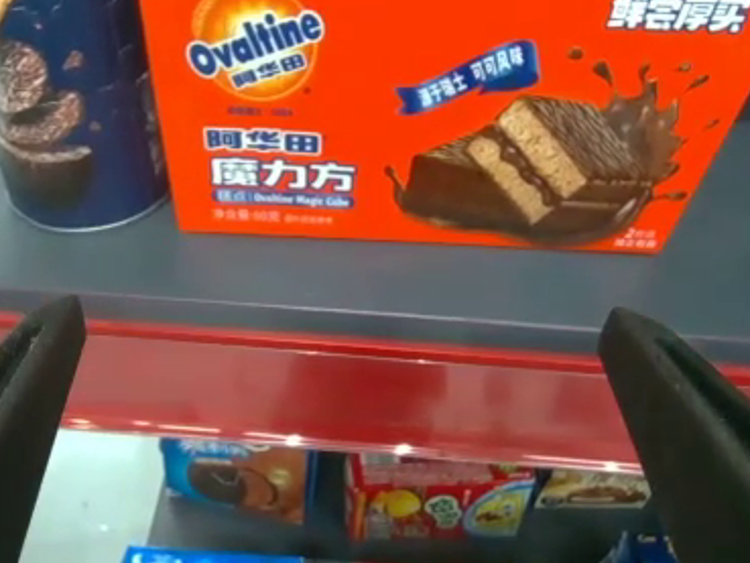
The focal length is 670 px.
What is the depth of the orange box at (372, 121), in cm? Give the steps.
Physical size ≈ 17.7 cm
Opposite edges: (161, 121), (732, 121)
Apparent size = 732 − 161 = 571 px
Distance from the camera = focal length × physical size / apparent size = 670 × 17.7 / 571 = 20.8 cm
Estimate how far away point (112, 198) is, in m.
0.24
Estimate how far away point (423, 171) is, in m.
0.22
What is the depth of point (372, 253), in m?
0.24
